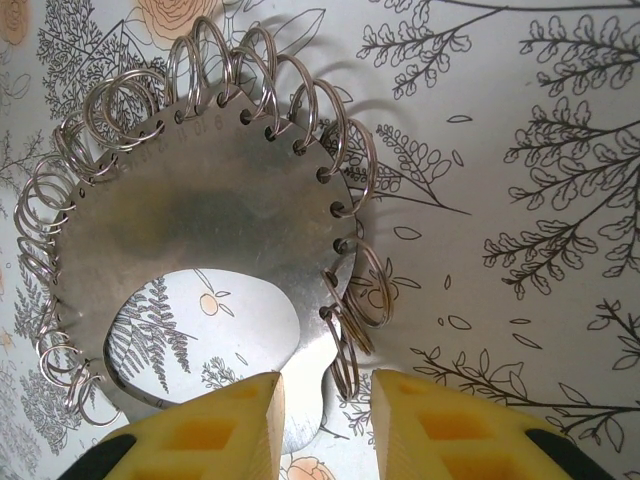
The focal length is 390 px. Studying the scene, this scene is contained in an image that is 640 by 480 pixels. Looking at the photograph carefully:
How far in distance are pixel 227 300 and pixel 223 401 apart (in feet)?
0.184

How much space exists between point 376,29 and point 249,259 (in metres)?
0.069

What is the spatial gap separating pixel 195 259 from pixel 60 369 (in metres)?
0.127

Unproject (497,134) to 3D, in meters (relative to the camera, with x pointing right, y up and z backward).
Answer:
(0.035, 0.021, -0.078)

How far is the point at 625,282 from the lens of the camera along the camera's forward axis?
0.233 ft

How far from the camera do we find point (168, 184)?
0.130 meters

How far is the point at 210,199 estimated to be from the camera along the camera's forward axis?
0.121 m

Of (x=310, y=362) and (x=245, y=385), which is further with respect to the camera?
(x=310, y=362)

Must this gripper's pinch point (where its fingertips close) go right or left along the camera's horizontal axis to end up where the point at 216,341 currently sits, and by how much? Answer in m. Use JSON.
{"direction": "left", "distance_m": 0.038}

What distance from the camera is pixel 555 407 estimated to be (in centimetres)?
8.1

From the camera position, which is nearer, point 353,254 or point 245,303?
point 353,254

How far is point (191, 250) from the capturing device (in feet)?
0.419

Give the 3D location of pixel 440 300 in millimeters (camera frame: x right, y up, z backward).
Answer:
(27, -14, -90)

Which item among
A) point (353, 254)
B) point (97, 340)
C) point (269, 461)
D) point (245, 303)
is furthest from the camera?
point (97, 340)

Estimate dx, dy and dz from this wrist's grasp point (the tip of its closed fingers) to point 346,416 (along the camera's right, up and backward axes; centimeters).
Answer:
(0.6, -1.5, -1.7)

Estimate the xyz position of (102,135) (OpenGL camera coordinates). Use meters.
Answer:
(-0.083, 0.039, -0.146)

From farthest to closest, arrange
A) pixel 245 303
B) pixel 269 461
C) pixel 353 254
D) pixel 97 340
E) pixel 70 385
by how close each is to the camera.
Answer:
pixel 70 385 > pixel 97 340 > pixel 245 303 > pixel 353 254 > pixel 269 461

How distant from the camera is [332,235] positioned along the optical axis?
9.8 centimetres

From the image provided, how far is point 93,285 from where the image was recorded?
6.42 inches

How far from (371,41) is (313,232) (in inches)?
1.86

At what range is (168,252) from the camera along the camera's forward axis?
135 millimetres

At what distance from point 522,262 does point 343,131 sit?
0.163ft

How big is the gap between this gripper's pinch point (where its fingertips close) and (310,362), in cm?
1.9

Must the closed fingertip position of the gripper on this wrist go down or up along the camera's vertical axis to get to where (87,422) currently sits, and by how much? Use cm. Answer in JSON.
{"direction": "down", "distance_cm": 5.9}

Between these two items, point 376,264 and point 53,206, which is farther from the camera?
point 53,206

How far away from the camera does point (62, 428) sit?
0.716 feet
